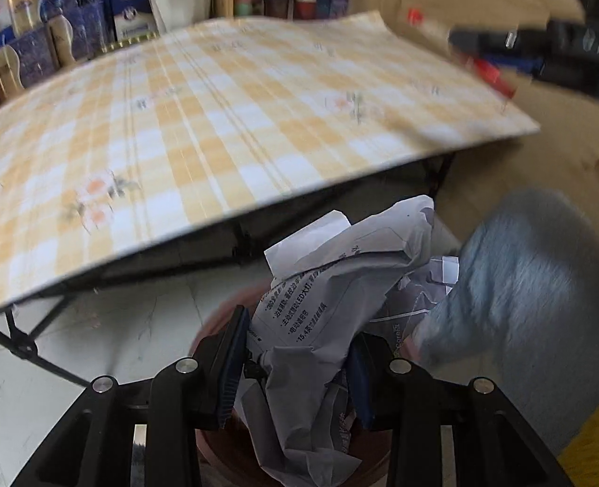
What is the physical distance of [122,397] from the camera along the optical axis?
6.0 cm

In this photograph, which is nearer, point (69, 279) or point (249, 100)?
point (69, 279)

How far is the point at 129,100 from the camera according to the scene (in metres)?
0.285

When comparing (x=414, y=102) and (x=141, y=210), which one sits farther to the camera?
(x=414, y=102)

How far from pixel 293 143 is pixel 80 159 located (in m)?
0.211

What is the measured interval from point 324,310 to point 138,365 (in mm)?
638

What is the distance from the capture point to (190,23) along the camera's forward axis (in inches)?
19.76

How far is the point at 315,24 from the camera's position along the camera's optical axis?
59.8 centimetres

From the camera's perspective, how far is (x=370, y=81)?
358 millimetres

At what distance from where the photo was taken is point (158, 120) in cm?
25.5

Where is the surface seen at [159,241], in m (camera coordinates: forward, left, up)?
(0.174, 0.091, 0.001)

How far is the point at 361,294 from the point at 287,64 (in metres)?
0.394

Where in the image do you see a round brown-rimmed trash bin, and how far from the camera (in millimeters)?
(219, 451), 224 millimeters

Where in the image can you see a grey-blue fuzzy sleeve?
(543, 301)

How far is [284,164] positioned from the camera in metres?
0.226

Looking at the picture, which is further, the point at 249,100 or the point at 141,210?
the point at 249,100

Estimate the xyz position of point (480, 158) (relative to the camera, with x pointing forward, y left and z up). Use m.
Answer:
(0.671, -0.509, 0.233)

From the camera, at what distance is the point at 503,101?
1.476ft

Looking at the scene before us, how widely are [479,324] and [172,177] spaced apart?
1.108ft
